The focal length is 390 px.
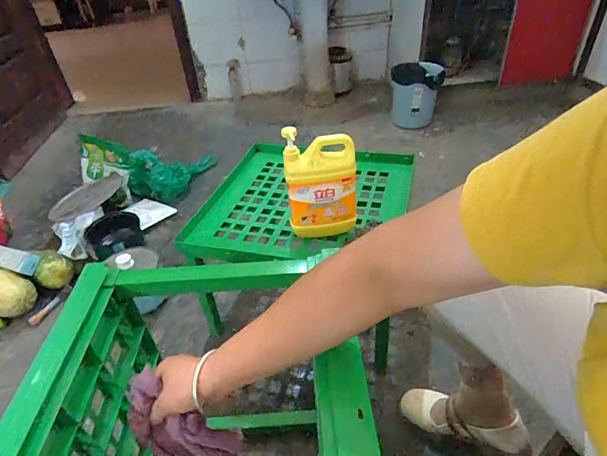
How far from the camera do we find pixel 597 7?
152.1 centimetres

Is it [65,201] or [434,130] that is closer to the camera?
[65,201]

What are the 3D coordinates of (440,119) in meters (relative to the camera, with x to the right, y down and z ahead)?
(0.707, -0.564, 2.009)

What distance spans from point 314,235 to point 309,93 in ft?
5.772

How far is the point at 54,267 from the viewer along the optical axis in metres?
1.201

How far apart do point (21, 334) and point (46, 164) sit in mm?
1167

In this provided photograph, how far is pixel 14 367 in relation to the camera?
1.046m

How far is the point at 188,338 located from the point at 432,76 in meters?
1.612

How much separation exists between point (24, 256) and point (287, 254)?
890mm

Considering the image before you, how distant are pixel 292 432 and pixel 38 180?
184.6 cm

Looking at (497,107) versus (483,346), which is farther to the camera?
(497,107)

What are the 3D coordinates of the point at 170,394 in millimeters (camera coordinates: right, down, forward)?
(-150, 186, 443)

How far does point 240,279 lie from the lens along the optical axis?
0.564 meters

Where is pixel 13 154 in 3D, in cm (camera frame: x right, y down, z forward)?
(-157.8, -40.1, 210.5)

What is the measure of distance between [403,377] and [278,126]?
6.626 ft

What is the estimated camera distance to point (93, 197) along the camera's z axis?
4.968 ft

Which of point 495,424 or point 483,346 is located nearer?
point 483,346

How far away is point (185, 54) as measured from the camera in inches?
92.59

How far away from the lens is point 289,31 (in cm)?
250.1

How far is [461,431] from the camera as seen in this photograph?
2.496ft

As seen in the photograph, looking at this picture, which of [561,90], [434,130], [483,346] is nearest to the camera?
[483,346]

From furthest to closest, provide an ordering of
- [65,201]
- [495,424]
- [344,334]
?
[65,201], [495,424], [344,334]

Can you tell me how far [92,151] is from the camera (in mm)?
1544
